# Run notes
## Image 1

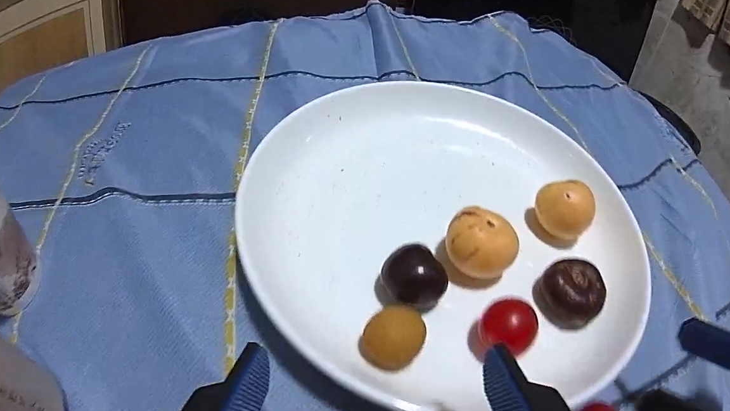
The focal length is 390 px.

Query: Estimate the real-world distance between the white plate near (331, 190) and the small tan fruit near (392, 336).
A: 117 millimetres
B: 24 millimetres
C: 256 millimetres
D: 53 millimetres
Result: A
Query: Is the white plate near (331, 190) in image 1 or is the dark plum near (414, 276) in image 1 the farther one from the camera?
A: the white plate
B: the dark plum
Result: A
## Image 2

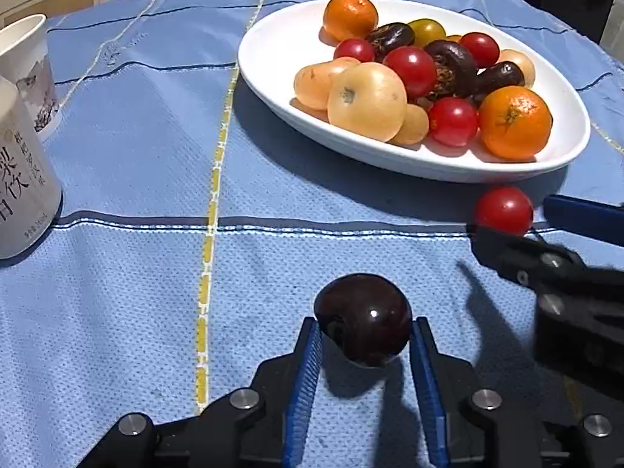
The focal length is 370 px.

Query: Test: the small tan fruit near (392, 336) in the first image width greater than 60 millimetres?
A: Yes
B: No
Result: B
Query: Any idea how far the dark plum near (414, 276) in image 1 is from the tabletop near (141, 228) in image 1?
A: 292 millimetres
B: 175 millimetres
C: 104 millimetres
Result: B
